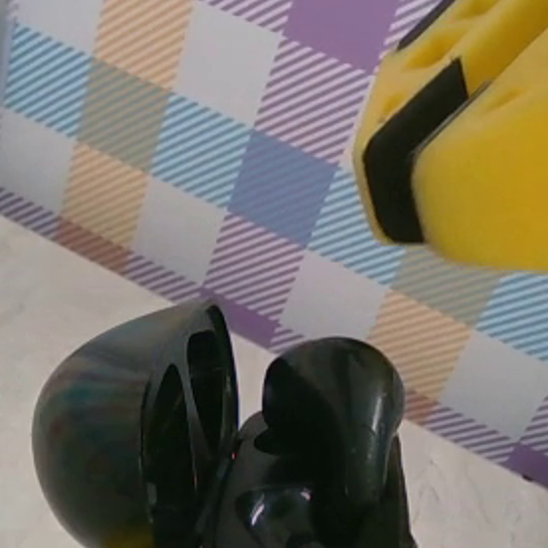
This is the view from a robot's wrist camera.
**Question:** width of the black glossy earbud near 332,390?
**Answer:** 1.3 centimetres.

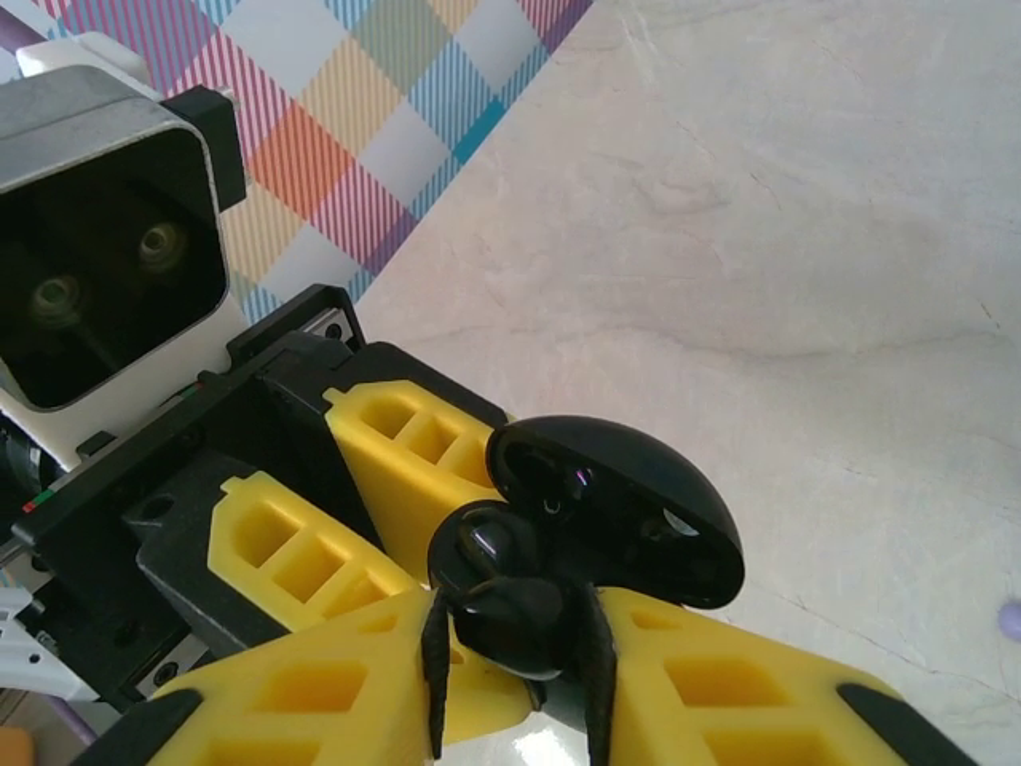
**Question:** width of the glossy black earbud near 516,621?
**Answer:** 1.7 centimetres.

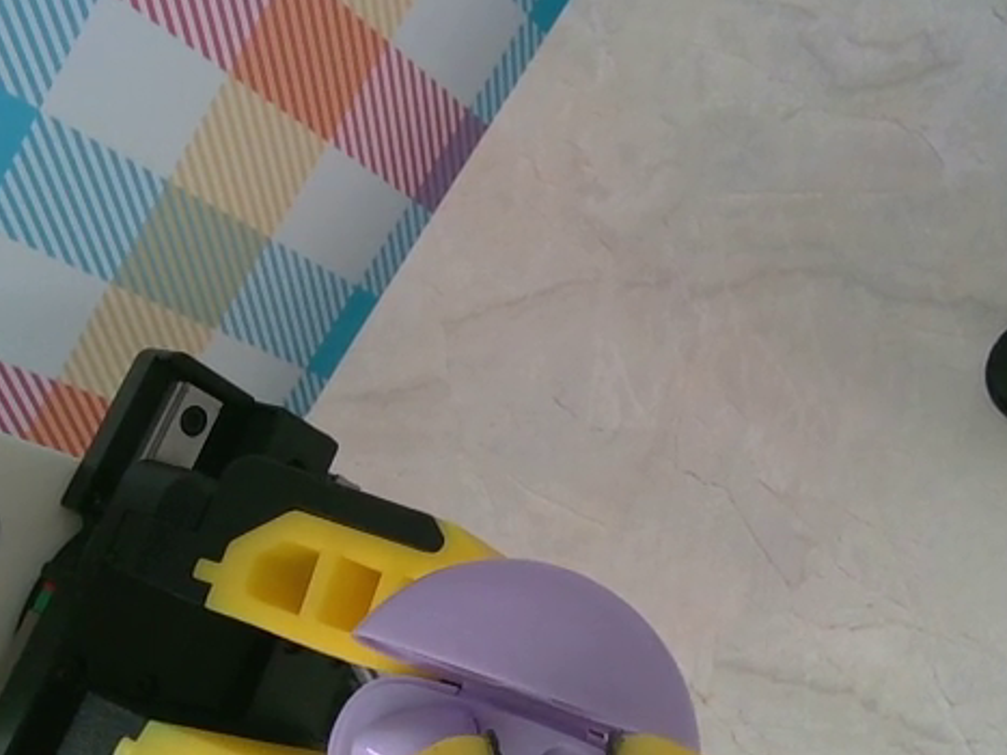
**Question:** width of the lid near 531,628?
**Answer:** 1.7 centimetres.

